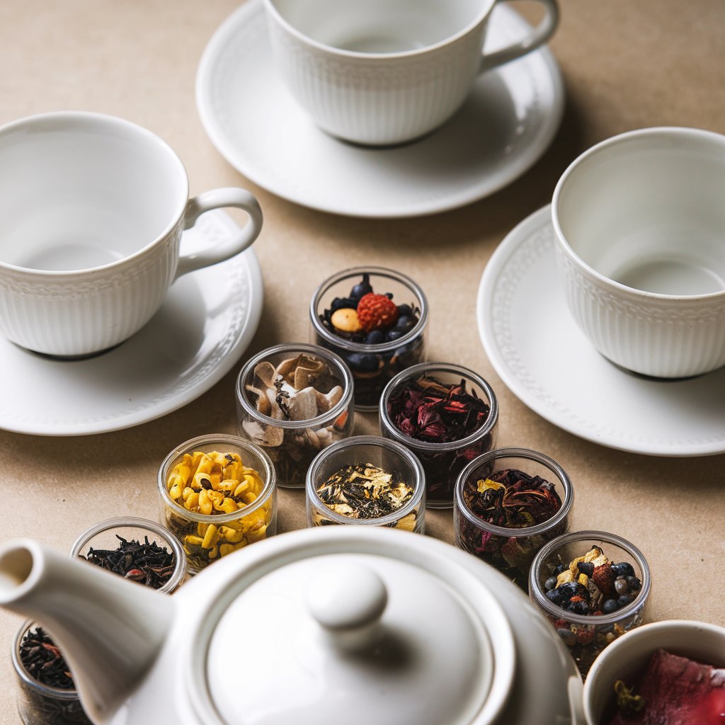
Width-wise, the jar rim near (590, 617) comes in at 0.045 metres.
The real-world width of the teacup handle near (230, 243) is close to 0.031 metres.
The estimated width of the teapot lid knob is 0.024 metres.
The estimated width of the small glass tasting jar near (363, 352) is 0.050 metres.
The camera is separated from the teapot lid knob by 0.461 metres.
